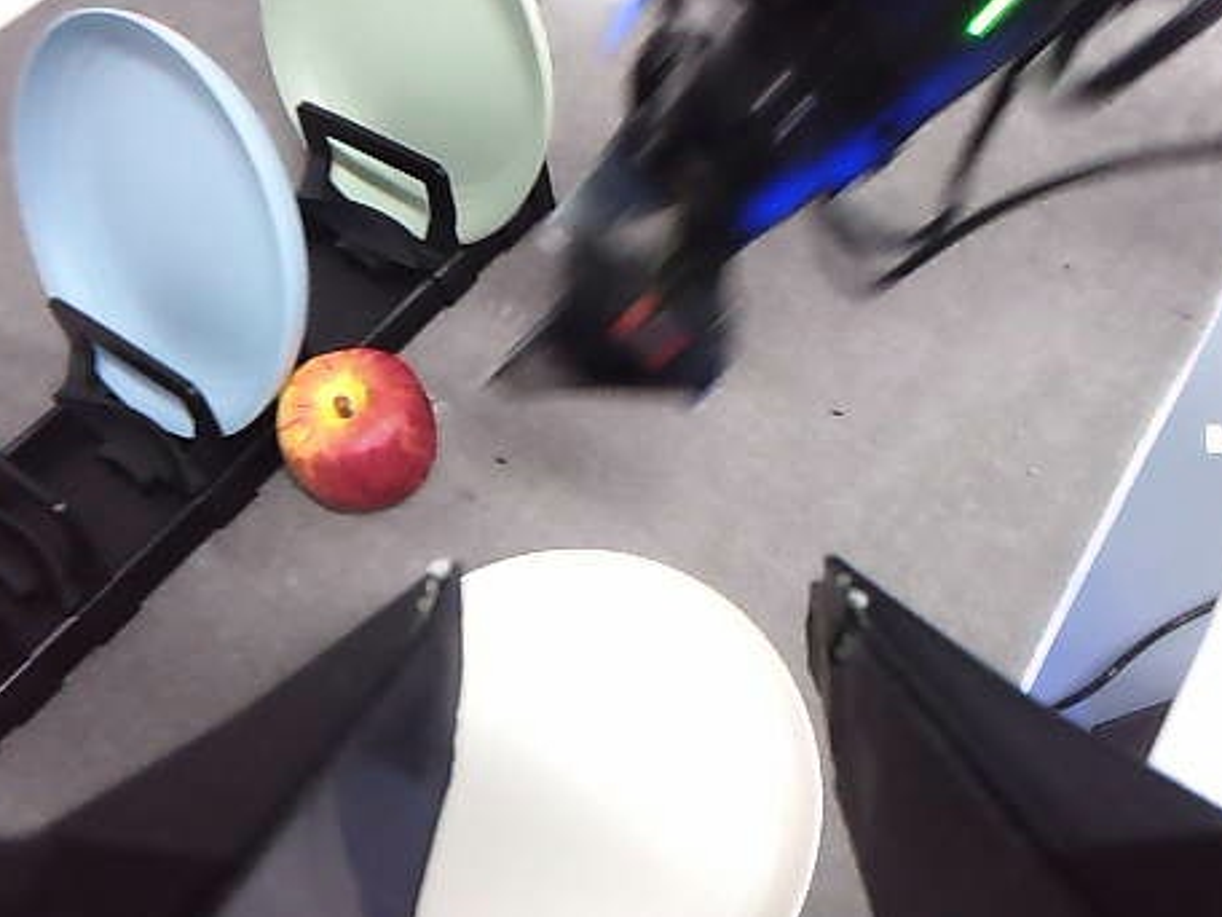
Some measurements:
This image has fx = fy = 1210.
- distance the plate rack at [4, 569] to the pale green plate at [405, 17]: 33 centimetres.
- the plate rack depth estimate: 55 centimetres.
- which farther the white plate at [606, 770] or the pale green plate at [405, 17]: The pale green plate.
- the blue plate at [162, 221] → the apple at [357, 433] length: 14 centimetres.
